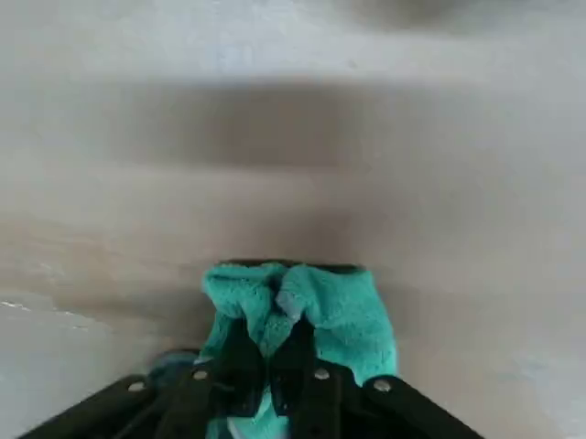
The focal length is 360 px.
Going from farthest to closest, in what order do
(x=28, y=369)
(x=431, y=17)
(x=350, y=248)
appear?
(x=28, y=369)
(x=350, y=248)
(x=431, y=17)

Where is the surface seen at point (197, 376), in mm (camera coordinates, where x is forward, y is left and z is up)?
(102, 28, -44)

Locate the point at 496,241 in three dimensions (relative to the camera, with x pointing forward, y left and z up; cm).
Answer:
(16.4, -9.4, -0.9)

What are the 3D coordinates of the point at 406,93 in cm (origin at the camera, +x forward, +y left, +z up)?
(13.8, -4.4, 5.1)

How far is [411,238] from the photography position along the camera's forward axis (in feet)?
0.535

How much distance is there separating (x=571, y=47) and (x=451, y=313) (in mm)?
124

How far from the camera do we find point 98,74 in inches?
5.30

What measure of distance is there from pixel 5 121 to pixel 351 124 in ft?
0.455

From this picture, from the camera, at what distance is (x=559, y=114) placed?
0.465 feet

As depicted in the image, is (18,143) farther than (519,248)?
No

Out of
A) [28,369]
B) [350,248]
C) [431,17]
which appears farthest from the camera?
[28,369]

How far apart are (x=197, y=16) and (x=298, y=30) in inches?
1.46

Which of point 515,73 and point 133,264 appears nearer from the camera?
point 515,73

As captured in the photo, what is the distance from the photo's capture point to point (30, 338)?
184 millimetres

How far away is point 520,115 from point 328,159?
0.079 meters

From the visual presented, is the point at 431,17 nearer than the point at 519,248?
Yes

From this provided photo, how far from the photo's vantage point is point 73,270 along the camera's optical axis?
168 mm

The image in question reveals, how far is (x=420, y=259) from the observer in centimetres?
16.7

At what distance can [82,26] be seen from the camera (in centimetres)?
12.8

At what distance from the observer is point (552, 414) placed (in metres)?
0.209

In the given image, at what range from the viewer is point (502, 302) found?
0.582 ft

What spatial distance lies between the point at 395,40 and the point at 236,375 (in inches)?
5.10

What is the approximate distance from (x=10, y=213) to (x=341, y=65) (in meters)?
0.156
